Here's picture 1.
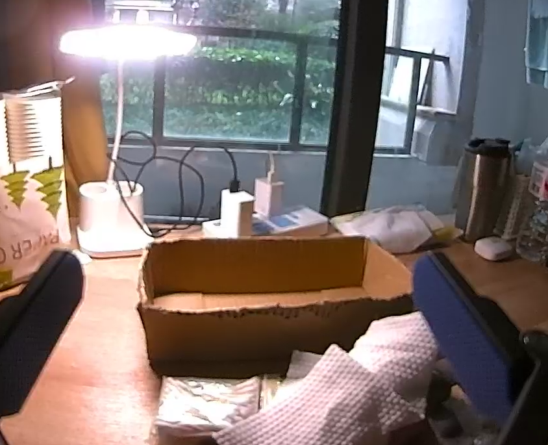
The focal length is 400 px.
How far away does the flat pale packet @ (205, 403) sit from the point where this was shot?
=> 26.4 cm.
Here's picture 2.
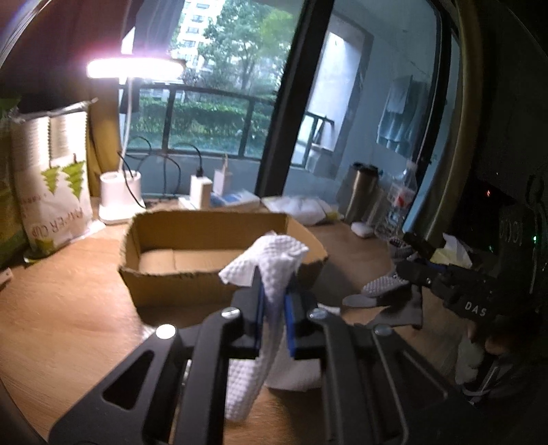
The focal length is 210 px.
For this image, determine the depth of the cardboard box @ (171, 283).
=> 19.1 cm.
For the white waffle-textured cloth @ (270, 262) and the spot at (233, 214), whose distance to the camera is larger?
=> The spot at (233, 214).
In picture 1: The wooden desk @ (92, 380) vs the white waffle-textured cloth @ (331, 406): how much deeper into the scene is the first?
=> 4.8 cm.
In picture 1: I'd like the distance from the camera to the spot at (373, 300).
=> 35.1 cm.
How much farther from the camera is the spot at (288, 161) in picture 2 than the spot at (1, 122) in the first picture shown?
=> 28.3 cm.
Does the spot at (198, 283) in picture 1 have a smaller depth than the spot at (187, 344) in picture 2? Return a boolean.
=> False
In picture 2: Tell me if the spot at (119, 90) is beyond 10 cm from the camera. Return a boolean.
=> True
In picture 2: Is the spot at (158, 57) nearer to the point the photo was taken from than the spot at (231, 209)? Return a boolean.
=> True
